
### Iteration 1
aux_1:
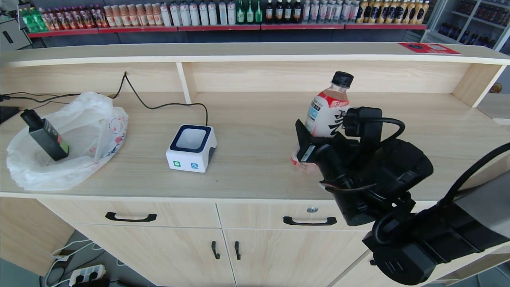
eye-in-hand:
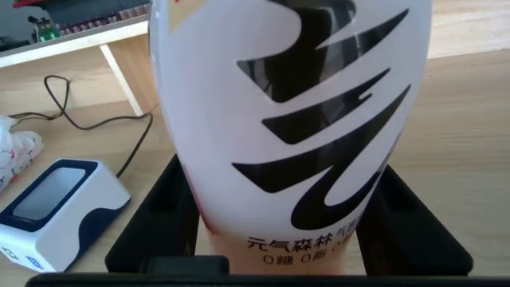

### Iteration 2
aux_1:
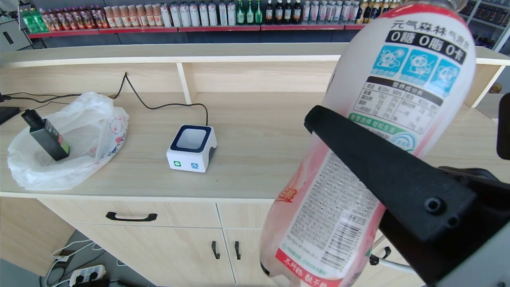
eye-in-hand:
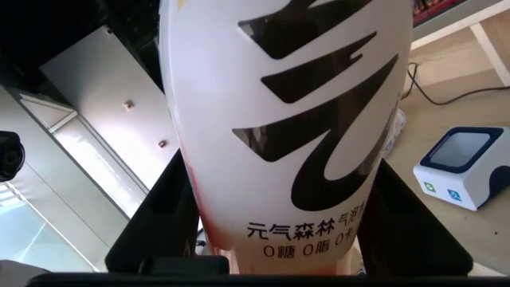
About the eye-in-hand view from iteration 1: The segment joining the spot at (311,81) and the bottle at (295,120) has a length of 9 mm.
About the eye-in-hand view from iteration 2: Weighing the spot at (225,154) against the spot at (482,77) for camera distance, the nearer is the spot at (225,154).
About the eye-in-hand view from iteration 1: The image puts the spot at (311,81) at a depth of 53 mm.
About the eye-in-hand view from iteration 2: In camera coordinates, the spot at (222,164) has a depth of 65 mm.
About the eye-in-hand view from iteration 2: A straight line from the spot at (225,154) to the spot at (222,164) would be 3 mm long.
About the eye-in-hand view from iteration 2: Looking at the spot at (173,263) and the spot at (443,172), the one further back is the spot at (443,172).
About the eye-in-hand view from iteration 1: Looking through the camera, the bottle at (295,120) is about 57 mm away.
